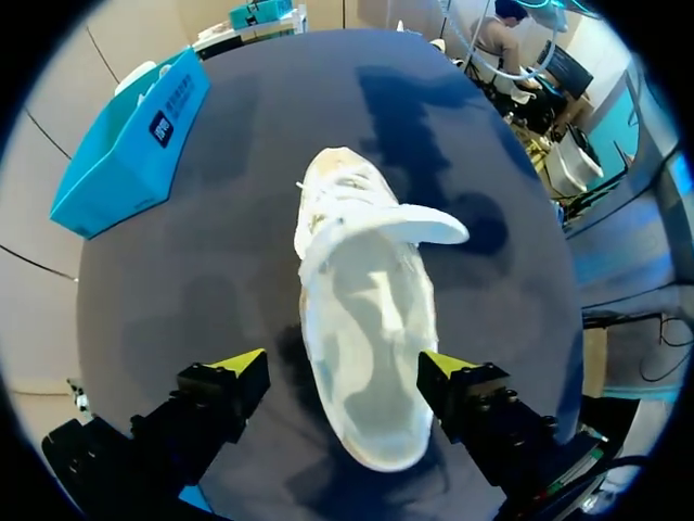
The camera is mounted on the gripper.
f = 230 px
What's the spatial distance between the spot at (500, 177) and the spot at (397, 122)? Measure in centimeters. Tell me briefly. approx 18.5 centimetres
dist the spot at (445, 105) to the spot at (419, 86)? Measure in centimeters. Tell me briefly. Close to 7.5 centimetres.
Give an estimate of the distance between the spot at (243, 293) and the spot at (271, 450). Measure in centimeters. Tell me briefly. Close to 18.7 centimetres.
ok so the spot at (419, 86) and the spot at (500, 177), which one is further away from the camera in this shot
Tell me briefly. The spot at (419, 86) is farther.
Please report the distance between the lens and the spot at (243, 293). Measure in centimeters. Tell me briefly. The spot at (243, 293) sits about 23.6 centimetres away.
Can you tell how far the spot at (271, 450) is from the camera? Measure in centimeters. Tell me briefly. Looks like 18.8 centimetres.
How far away from the viewer does the spot at (397, 122) sit? Measure in centimeters. Tell me briefly. It's 30.4 centimetres away.
